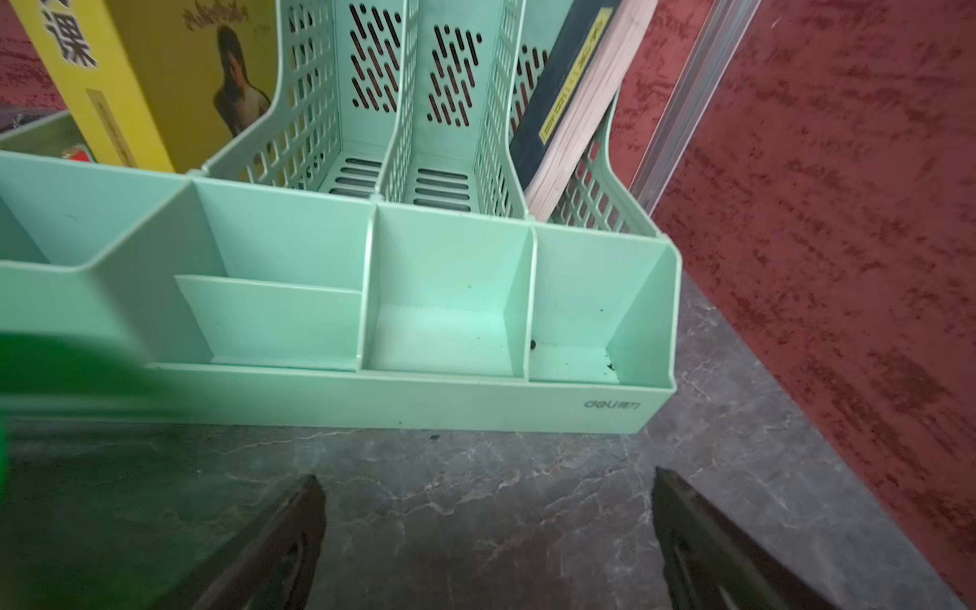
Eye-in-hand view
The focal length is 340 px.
The lateral move that lines the hand up with the mint-green plastic file organiser located at (x=449, y=274) is 2.0 cm to the left.
To bring the jaws onto the mint-green plastic file organiser located at (x=449, y=274) vertically in the wrist view, the gripper should travel 1.3 cm up.
Moving straight along its axis, the tool tip reaches the level of the mint-green plastic file organiser located at (x=449, y=274) after 11.7 cm.
